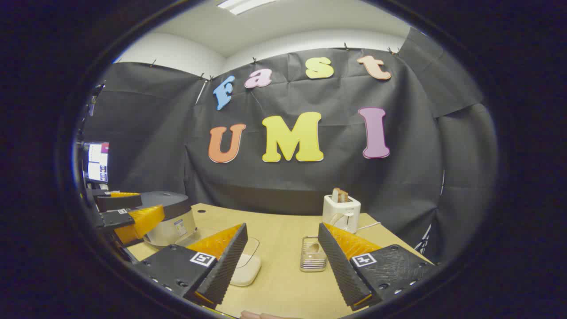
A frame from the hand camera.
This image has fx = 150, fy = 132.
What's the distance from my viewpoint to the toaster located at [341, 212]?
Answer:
49.1 cm
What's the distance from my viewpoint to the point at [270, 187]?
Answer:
83.4 cm
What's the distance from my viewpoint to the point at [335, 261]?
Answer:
8.5 cm
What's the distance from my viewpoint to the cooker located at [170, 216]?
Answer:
31.5 cm
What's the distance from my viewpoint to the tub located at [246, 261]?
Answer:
32.5 cm
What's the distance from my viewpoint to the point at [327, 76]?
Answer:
73.0 cm
